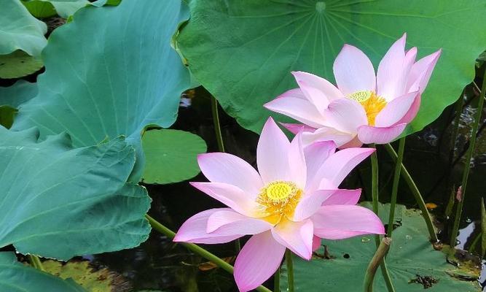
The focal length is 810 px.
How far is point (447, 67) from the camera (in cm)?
136.3
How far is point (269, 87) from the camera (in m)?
1.415
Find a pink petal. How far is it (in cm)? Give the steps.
Location: (345, 222)
Edges: (312, 221), (382, 224)
Span in pixels = sqrt((382 - 312)**2 + (224 - 221)**2) = 70 px
True span ~ 8.6 cm
Distance = focal length * true span / span in pixels = 810 * 8.6 / 70 = 99.5 cm
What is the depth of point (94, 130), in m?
1.371
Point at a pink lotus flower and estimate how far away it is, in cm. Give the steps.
Location: (358, 97)
Edges: (284, 125), (430, 75)
Span in pixels = sqrt((430 - 284)**2 + (125 - 75)**2) = 154 px
True span ~ 21.0 cm
Distance = focal length * true span / span in pixels = 810 * 21.0 / 154 = 110.5 cm
